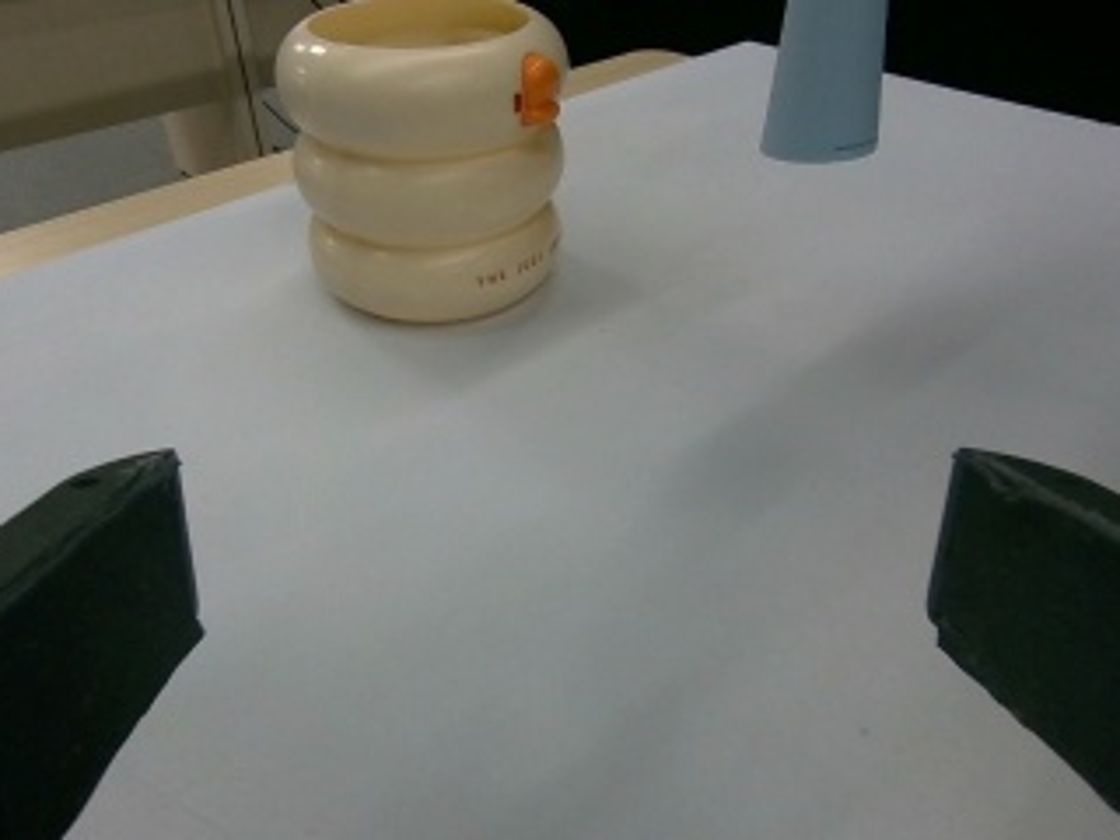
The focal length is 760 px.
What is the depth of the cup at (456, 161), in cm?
28.0
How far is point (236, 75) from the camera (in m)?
1.642
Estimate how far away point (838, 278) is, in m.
0.323
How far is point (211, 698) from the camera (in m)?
0.184
